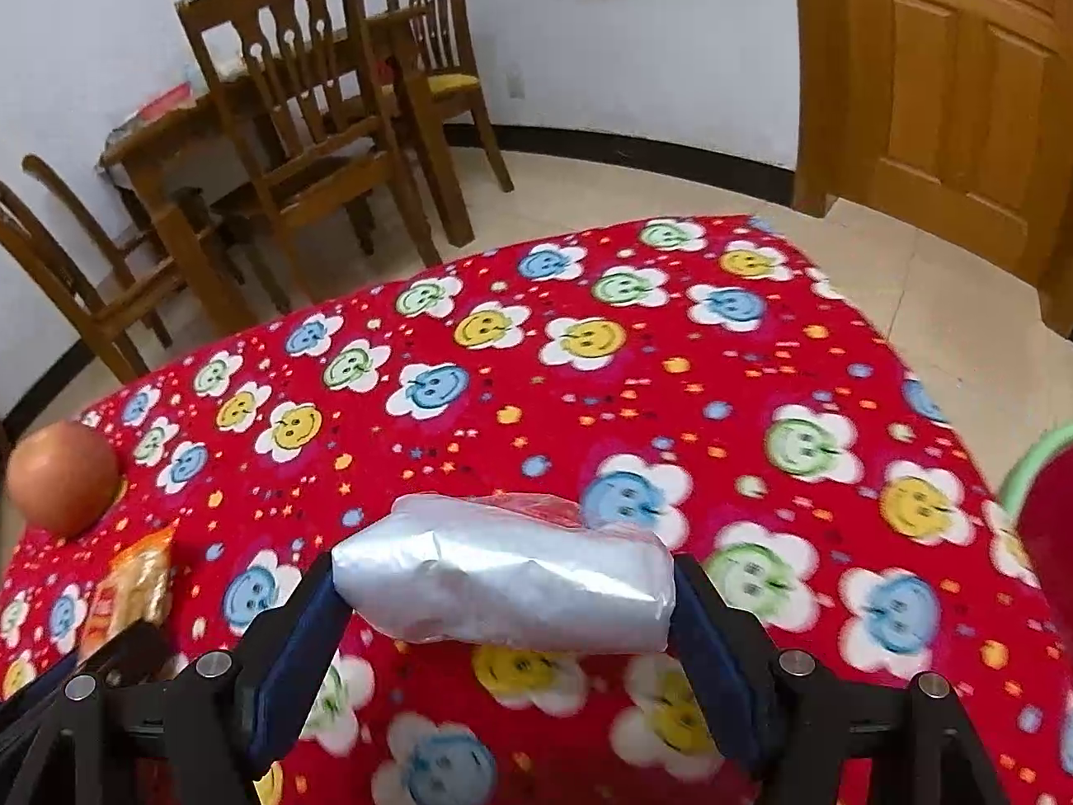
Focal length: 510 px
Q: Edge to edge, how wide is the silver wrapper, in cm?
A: 3 cm
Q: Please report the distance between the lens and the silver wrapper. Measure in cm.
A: 10 cm
